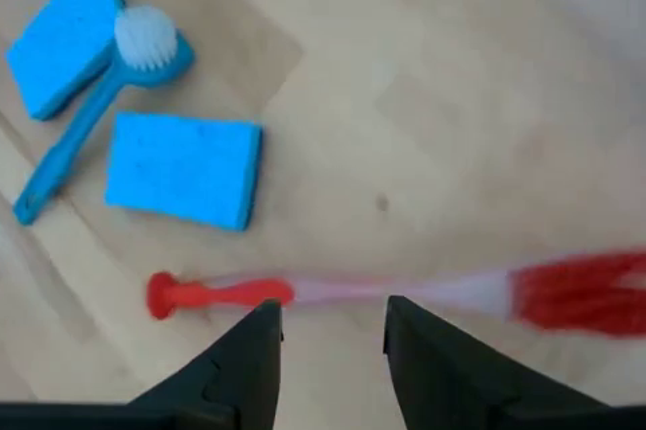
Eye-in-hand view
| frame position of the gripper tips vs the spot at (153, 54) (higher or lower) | lower |
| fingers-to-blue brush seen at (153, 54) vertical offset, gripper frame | 2.7 inches up |
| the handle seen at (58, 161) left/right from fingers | 6.9 inches left |
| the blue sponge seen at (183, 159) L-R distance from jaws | 3.0 inches left |
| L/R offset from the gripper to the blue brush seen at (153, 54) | 3.6 inches left |
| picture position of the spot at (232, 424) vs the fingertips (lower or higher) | lower |
